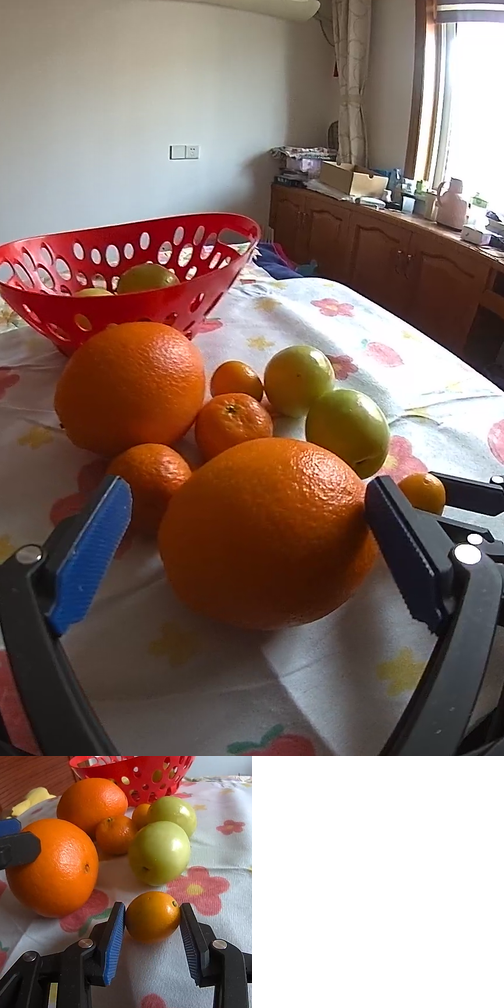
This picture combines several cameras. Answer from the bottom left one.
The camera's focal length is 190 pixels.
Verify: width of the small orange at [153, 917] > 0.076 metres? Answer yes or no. No.
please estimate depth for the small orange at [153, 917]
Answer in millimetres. The z-distance from the camera to the small orange at [153, 917] is 104 millimetres.
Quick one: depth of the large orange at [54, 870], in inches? Relative to the camera, the large orange at [54, 870] sits at a depth of 4.4 inches.
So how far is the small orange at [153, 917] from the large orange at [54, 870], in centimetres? distance from the small orange at [153, 917] to the large orange at [54, 870] is roughly 6.9 centimetres
